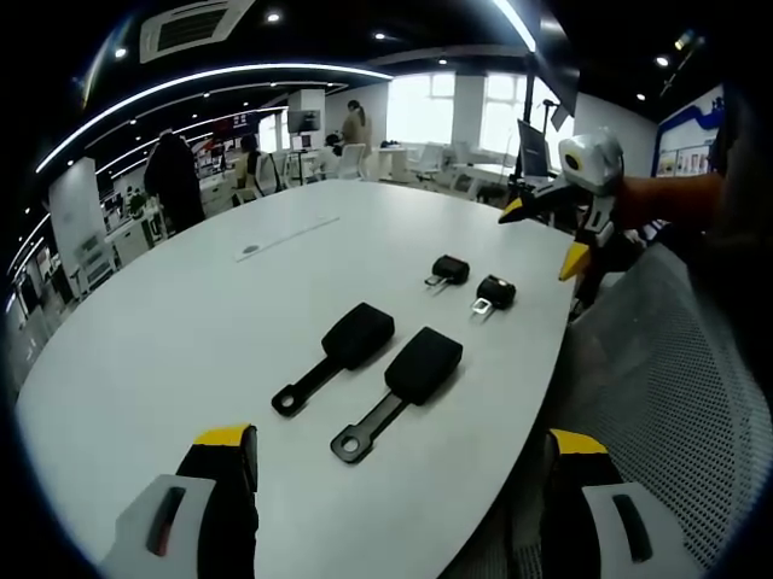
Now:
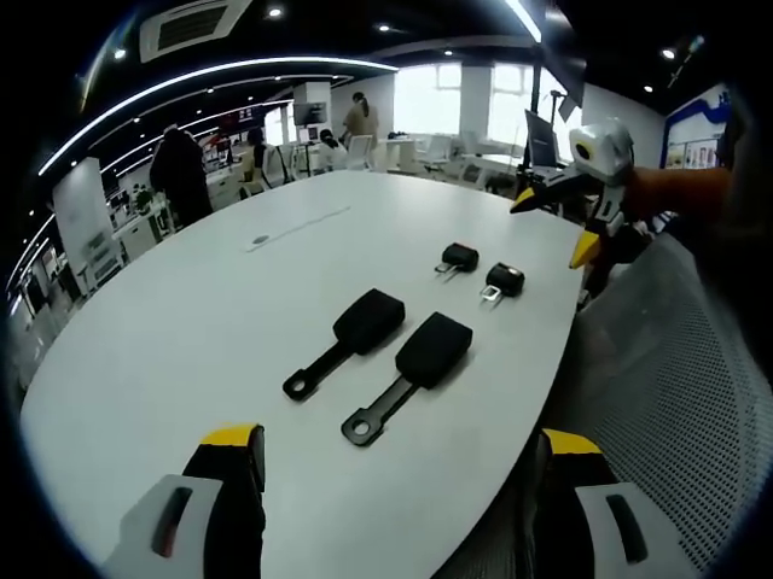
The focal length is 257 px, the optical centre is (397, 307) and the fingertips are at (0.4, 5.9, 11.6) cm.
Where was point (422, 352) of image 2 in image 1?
[411, 368]
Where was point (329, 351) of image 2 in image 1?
[317, 366]
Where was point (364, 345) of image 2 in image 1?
[353, 360]
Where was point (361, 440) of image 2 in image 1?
[351, 458]
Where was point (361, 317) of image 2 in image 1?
[350, 332]
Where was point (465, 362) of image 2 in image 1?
[455, 377]
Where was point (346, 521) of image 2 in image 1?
[336, 536]
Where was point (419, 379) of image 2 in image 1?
[409, 395]
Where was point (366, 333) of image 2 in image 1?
[355, 348]
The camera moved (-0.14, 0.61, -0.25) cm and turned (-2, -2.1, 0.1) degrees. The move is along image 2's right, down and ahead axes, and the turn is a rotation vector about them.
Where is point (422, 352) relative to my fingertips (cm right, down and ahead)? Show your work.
In image 1: (411, 368)
Lens distortion: small
With the camera's turn undone = (411, 368) rotated by (2, 2.1, -0.1) degrees = (420, 359)
Parallax in y = 359 - 352 = 7 px, too small to triangulate
Estimated depth ≈ 23.4 cm
Right of the camera = (x - centre x) · depth / focal length = (422 - 397) · 23.4 / 257 = 2.3 cm
Down from the camera = (y - centre y) · depth / focal length = (352 - 307) · 23.4 / 257 = 4.1 cm
Offset = (right, down, depth) - fingertips = (2.3, 4.1, 23.4) - (0.4, 5.9, 11.6) = (1.9, -1.8, 11.8) cm
Between the fingers? no
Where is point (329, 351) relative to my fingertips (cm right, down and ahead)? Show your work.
In image 1: (317, 366)
Lens distortion: small
With the camera's turn undone = (317, 366) rotated by (2, 2.1, -0.1) degrees = (328, 356)
Parallax in y = 356 - 351 = 5 px, too small to triangulate
Estimated depth ≈ 25.8 cm
Right of the camera ≈ -7.1 cm
Down from the camera ≈ 4.6 cm
Offset = (right, down, depth) - fingertips = (-7.1, 4.6, 25.8) - (0.4, 5.9, 11.6) = (-7.5, -1.3, 14.2) cm
Between the fingers? no
